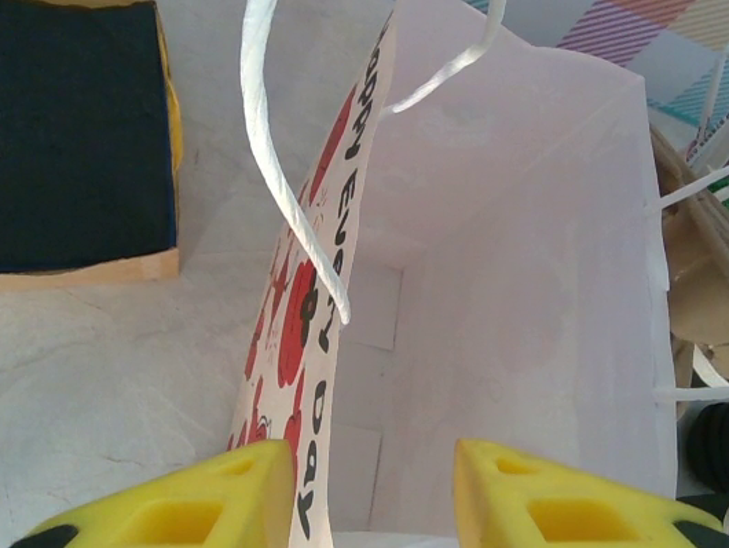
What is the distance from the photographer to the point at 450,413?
0.318 metres

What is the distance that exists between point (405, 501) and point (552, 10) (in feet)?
1.721

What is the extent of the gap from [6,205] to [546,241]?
1.061 feet

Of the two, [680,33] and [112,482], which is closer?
[112,482]

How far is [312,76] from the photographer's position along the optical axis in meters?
0.501

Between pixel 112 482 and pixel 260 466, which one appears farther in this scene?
pixel 112 482

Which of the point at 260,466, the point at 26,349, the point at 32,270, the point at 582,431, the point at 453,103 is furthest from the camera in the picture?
the point at 26,349

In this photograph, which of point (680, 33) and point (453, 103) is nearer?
point (453, 103)

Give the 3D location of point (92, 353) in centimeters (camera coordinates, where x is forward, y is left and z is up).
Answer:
(36.5, 18.3, -5.3)

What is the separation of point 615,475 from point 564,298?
3.13 inches

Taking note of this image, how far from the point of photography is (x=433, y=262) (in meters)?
0.401

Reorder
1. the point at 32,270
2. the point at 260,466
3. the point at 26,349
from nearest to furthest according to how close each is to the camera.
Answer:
the point at 260,466
the point at 32,270
the point at 26,349

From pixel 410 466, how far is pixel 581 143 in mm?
224

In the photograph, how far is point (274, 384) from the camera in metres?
0.243

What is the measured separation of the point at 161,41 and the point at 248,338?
231 mm

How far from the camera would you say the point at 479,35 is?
215 mm

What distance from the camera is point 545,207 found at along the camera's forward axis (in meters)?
0.271

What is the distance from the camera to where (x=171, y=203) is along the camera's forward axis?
14.33 inches

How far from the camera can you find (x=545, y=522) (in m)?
0.071

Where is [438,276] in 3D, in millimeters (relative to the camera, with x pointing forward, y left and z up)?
(388, -53, -1)

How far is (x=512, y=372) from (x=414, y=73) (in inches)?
5.85

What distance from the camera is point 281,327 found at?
0.257 m

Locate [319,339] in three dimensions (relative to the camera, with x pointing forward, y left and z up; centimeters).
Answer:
(17.7, 1.4, -2.1)
